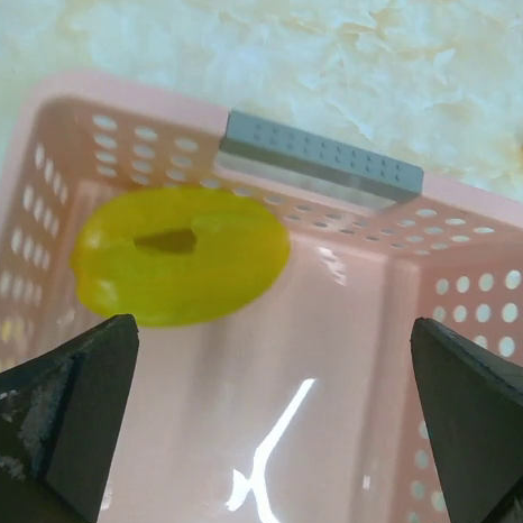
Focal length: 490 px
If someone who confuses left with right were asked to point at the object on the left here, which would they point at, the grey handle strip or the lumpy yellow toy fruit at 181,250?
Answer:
The grey handle strip
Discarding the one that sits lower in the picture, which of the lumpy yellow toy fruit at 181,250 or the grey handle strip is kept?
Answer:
The grey handle strip
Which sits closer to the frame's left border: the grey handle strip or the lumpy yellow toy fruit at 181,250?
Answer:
The lumpy yellow toy fruit
